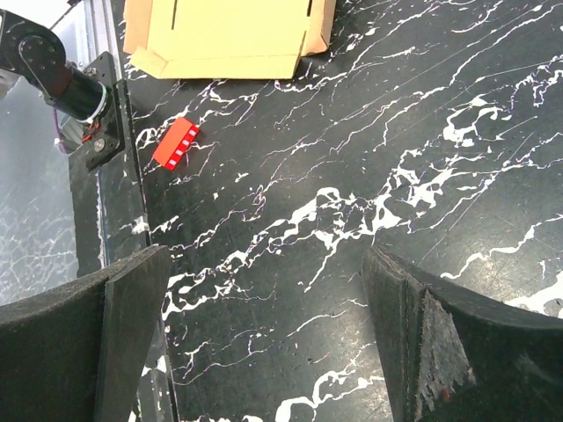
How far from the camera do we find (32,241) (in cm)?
50.9

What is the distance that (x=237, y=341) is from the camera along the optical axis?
0.997ft

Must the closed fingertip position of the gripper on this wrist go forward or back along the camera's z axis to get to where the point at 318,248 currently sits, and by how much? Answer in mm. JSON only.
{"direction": "forward", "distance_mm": 142}

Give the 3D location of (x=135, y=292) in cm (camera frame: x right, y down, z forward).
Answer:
(-4.9, 2.6, 11.6)

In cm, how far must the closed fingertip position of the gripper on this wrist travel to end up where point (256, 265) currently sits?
17.0

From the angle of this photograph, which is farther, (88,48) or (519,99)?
(88,48)

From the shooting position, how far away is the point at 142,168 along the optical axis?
0.428 metres

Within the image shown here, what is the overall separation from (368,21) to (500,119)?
0.158 meters

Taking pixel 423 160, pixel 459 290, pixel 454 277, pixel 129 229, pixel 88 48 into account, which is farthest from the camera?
pixel 88 48

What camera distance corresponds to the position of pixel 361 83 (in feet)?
1.031

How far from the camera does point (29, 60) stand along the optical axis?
39.6 cm

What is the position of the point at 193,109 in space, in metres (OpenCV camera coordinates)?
(-0.105, -0.125, 0.412)

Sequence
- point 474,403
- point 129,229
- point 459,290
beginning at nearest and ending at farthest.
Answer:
point 474,403 → point 459,290 → point 129,229

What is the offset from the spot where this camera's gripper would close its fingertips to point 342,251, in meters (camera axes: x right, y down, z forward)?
(0.057, 0.013, 0.132)

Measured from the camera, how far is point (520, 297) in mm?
218

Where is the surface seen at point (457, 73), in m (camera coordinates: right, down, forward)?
(0.141, -0.113, 0.275)

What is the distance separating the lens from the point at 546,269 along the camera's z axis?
0.709 ft

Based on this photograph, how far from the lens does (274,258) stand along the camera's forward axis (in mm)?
309

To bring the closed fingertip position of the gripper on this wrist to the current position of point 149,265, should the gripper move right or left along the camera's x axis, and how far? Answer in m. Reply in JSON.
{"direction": "left", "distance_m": 0.042}

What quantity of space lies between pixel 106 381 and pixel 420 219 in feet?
0.748

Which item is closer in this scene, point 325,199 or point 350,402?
point 350,402

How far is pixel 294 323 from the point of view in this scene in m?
0.284

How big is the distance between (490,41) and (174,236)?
33.8cm

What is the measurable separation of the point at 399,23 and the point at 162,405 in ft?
1.375

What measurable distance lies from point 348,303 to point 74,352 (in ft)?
0.707

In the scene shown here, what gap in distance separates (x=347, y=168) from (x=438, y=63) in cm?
11.4

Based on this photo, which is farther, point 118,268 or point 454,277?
point 454,277
